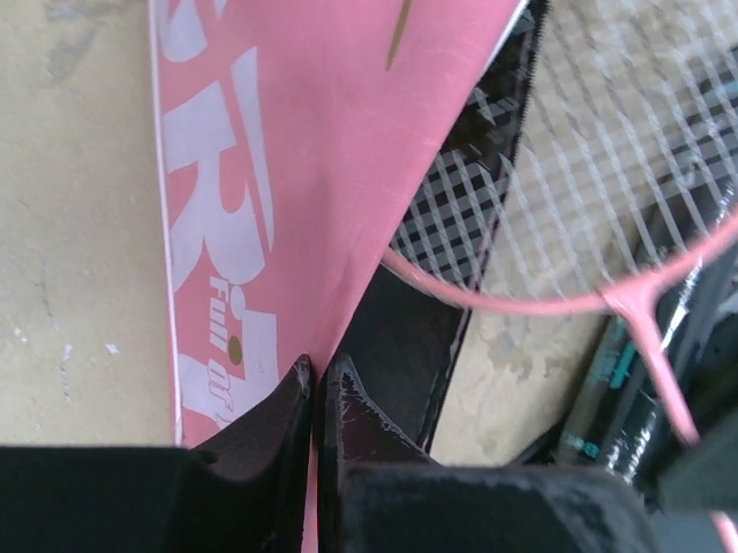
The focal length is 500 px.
[request] What depth would a depth sensor at the camera report for point (707, 328)? I need it in inches. Leave out the unit.
[reply] 14.8
[request] What depth would a depth sensor at the camera report for point (73, 338)? I need it in inches. Leave out the unit.
[reply] 10.0
[request] What depth would a depth sensor at the camera report for point (149, 368)? I need it in inches. Leave out the unit.
[reply] 10.6
[request] What depth would a depth sensor at the camera report for point (683, 453)? I need it in inches. Leave out the unit.
[reply] 7.4
